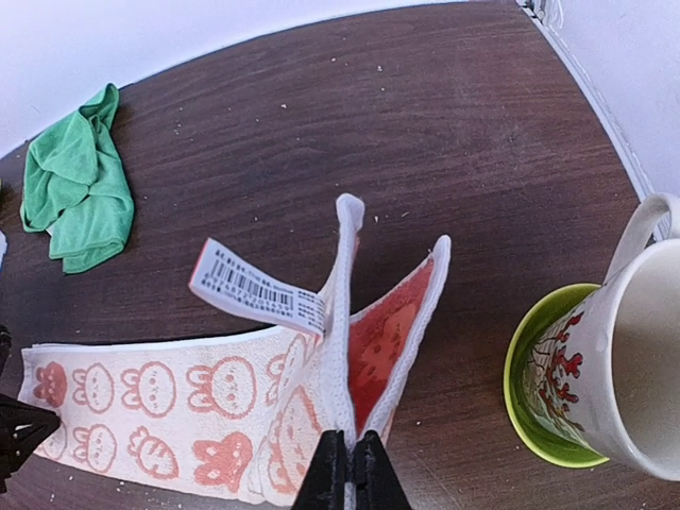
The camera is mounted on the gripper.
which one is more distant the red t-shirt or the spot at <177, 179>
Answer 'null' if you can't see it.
null

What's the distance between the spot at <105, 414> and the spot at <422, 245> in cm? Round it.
33 cm.

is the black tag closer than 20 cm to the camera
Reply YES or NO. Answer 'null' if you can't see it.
null

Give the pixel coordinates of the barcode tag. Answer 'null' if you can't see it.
<261, 287>

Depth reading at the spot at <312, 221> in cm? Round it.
30 cm.

